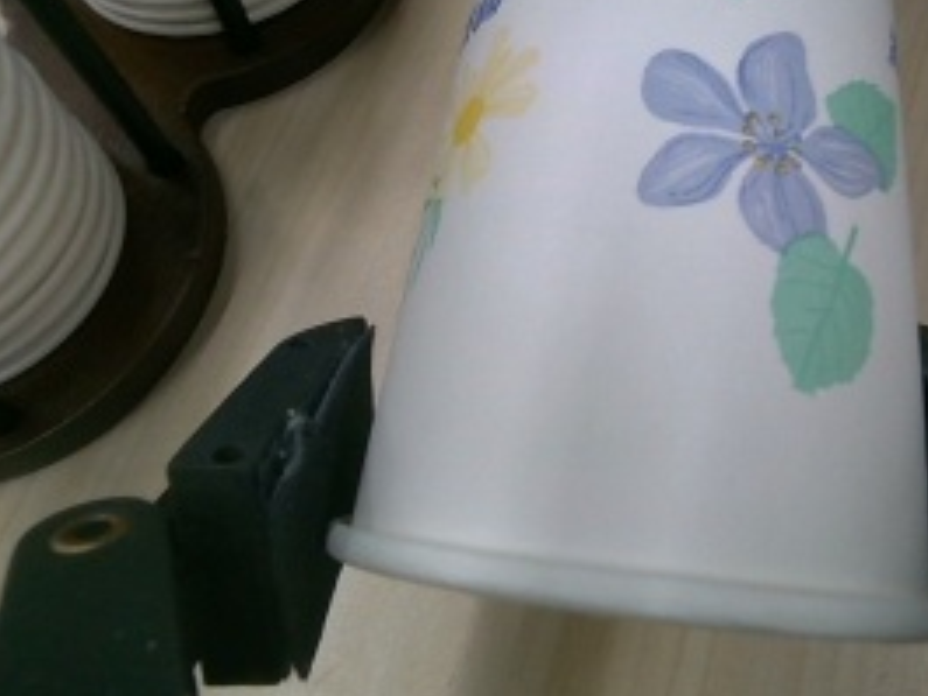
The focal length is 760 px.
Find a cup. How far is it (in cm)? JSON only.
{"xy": [656, 281], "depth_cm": 5.9}
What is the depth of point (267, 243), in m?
0.180
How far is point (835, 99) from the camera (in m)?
0.066
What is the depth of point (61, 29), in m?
0.137
